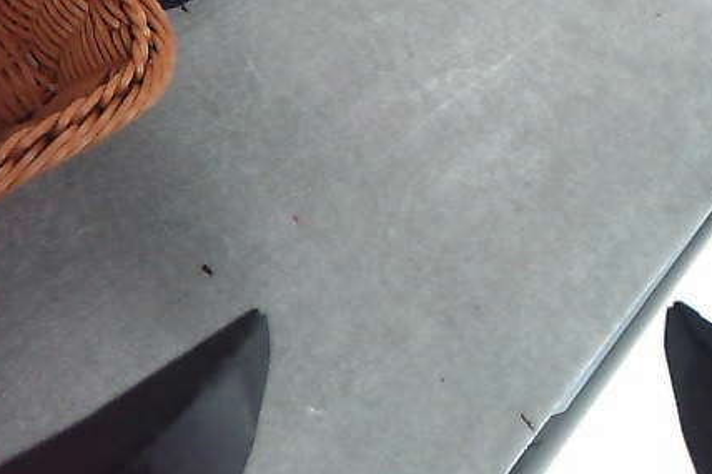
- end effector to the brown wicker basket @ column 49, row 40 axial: 18.6 centimetres
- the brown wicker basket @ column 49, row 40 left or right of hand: left
